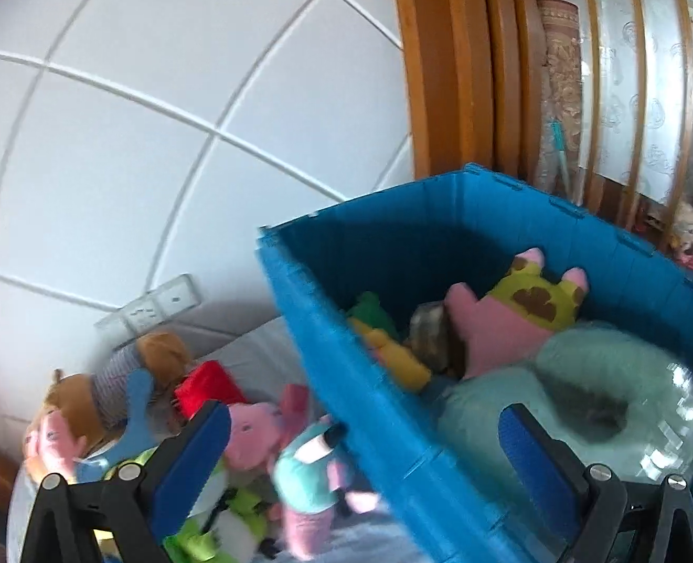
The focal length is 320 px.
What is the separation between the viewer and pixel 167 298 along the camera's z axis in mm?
630

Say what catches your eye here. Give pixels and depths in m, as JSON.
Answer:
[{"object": "striped bear", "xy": [152, 360], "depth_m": 0.526}, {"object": "pink pig", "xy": [257, 436], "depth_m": 0.373}, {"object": "green toy", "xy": [215, 539], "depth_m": 0.255}, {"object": "blue plastic bin", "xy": [415, 460], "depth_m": 0.164}, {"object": "white tiled wall", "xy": [152, 139], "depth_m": 0.485}, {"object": "bagged teal neck pillow", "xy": [598, 402], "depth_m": 0.225}]

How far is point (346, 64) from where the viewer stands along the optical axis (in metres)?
0.606

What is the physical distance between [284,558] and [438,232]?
1.967 feet

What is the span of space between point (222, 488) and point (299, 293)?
26.8 centimetres

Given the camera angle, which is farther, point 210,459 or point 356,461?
point 356,461

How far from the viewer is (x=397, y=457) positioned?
0.584ft

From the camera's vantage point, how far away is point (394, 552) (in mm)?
312

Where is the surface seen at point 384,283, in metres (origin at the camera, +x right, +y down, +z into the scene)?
(0.066, 0.003, 0.561)

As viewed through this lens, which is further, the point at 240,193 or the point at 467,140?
the point at 467,140

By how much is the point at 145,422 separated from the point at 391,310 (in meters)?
0.497

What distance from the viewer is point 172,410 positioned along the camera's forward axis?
0.520 meters

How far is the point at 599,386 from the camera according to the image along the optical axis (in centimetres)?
23.1

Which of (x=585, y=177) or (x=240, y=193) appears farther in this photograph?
(x=585, y=177)

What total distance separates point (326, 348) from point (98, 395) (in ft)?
1.782

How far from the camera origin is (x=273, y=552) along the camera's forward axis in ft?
1.075

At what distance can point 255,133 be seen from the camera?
59.0 centimetres

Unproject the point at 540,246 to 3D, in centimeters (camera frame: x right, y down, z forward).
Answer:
(30.5, -6.1, 44.3)
